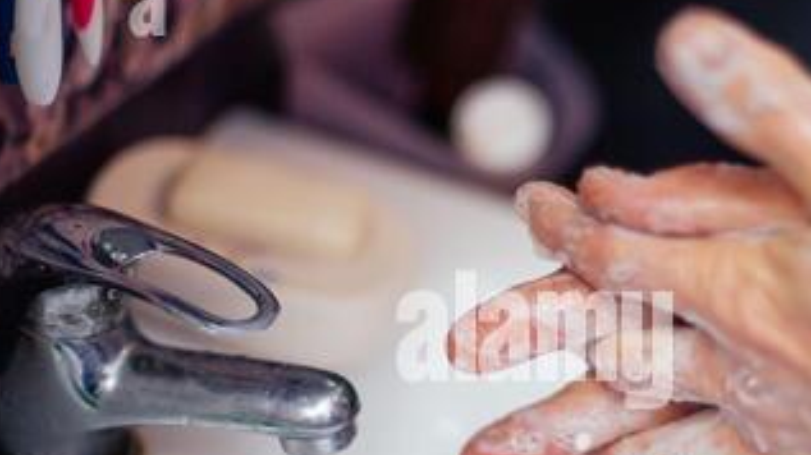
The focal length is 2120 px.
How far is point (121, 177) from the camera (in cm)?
91.8
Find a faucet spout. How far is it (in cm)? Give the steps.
Position in the image: (231, 397)
Edges: (111, 382), (354, 415)
Span in pixels = sqrt((354 - 111)**2 + (415 - 382)**2) = 245 px
Physical span ~ 8.8 cm
Distance from the camera = focal length * physical span / span in pixels = 2120 * 8.8 / 245 = 76.1 cm
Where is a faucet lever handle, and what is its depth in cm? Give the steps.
Position in the image: (121, 254)
Edges: (8, 226), (277, 308)
Span in pixels = sqrt((277 - 8)**2 + (308 - 226)**2) = 281 px
Physical span ~ 9.8 cm
Distance from the camera = focal length * physical span / span in pixels = 2120 * 9.8 / 281 = 73.9 cm
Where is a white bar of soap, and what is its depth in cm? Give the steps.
Position in the image: (267, 205)
Edges: (170, 187), (369, 226)
Span in pixels = sqrt((369 - 170)**2 + (226 - 187)**2) = 203 px
Physical span ~ 8.8 cm
Distance from the camera = focal length * physical span / span in pixels = 2120 * 8.8 / 203 = 91.9 cm
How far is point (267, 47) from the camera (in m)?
1.075
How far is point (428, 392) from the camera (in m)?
0.945
